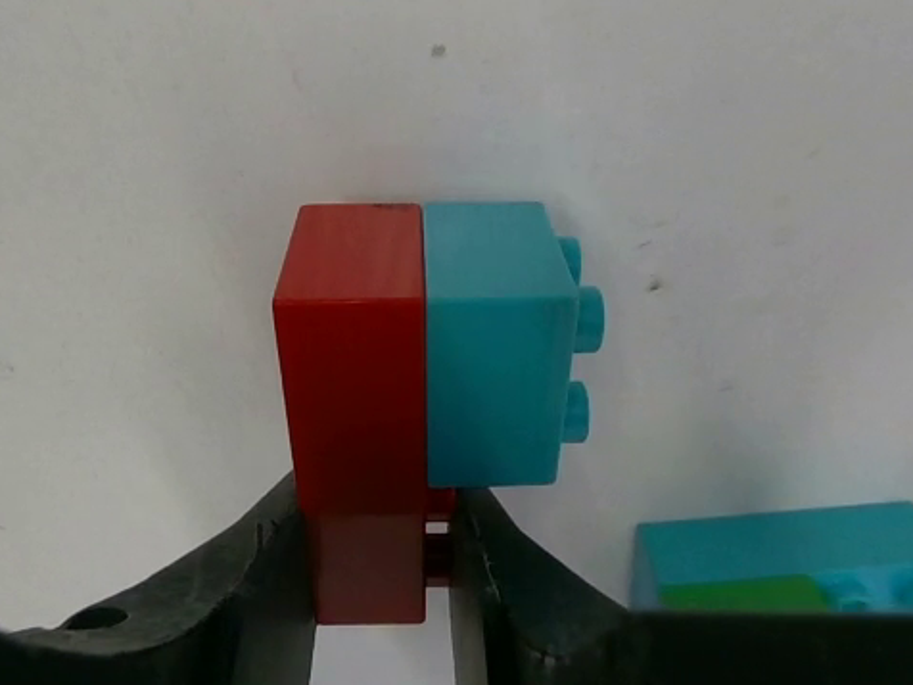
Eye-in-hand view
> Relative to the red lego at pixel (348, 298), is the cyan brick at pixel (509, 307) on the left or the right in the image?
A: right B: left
A: right
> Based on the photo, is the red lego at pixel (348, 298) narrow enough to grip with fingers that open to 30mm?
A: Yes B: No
A: Yes
